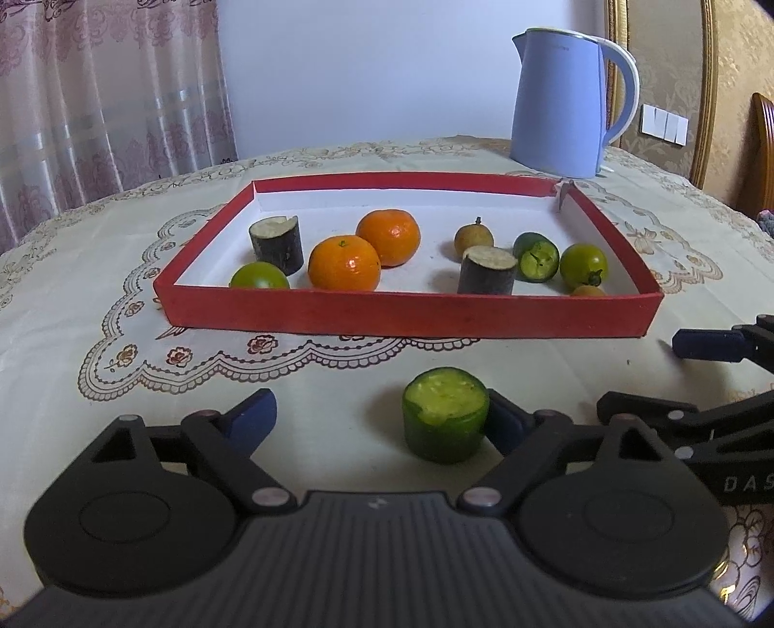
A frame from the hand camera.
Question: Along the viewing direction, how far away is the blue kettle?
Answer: I'd say 43.2cm.

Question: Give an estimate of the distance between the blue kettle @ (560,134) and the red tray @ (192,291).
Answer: Estimated: 50.2cm.

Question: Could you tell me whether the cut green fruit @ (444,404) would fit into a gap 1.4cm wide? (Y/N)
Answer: N

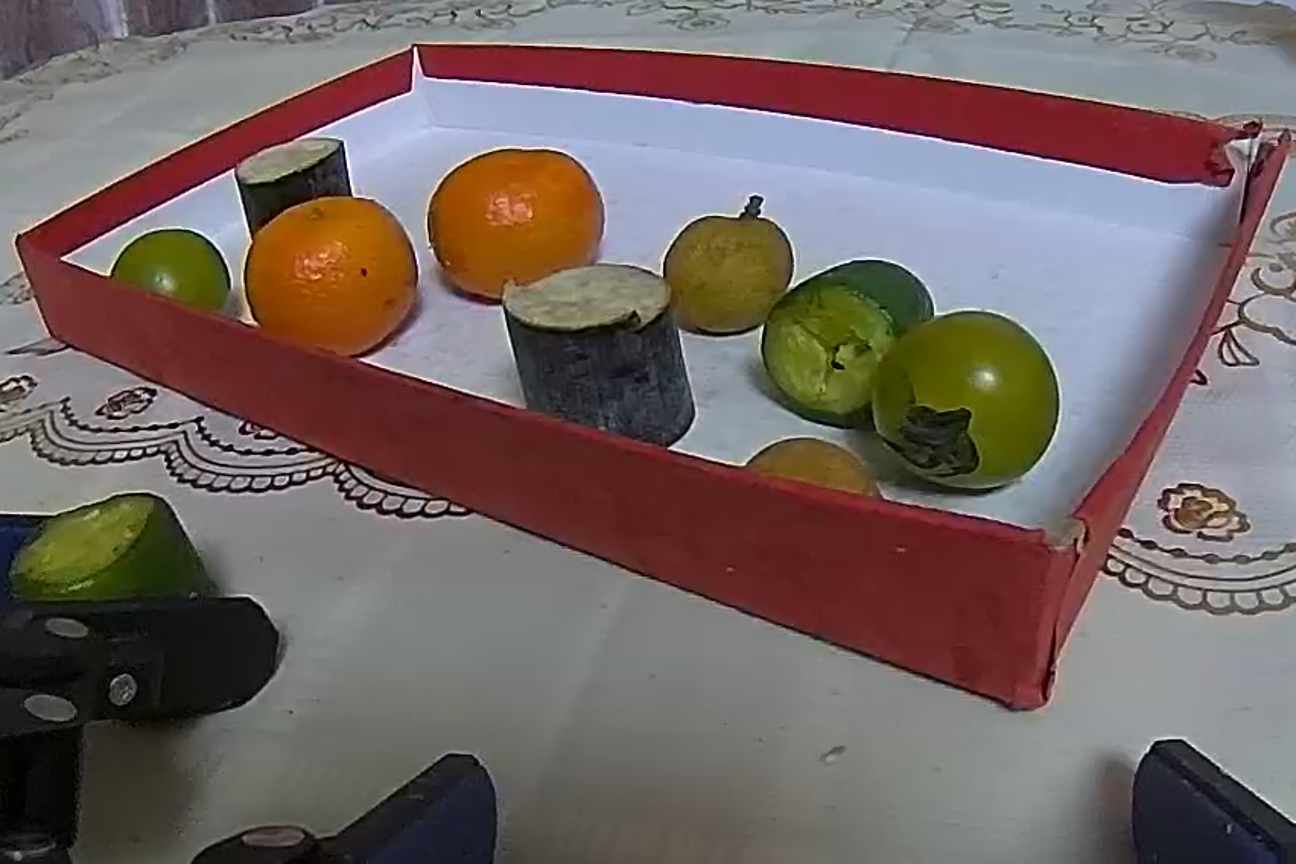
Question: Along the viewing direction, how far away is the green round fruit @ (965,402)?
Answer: I'd say 19.8cm.

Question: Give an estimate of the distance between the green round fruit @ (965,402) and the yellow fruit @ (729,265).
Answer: Estimated: 8.3cm.

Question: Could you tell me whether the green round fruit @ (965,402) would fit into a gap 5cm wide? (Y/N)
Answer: Y

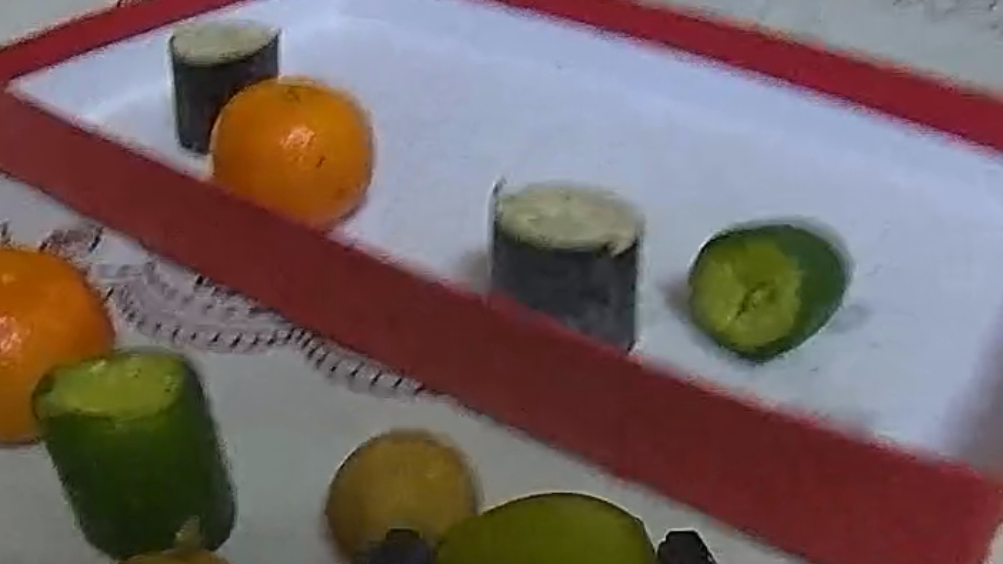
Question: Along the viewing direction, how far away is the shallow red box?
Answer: I'd say 31.8cm.

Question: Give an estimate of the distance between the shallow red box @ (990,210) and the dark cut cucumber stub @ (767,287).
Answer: Estimated: 12.3cm.

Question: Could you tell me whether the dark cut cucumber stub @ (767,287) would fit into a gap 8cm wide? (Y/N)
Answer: Y

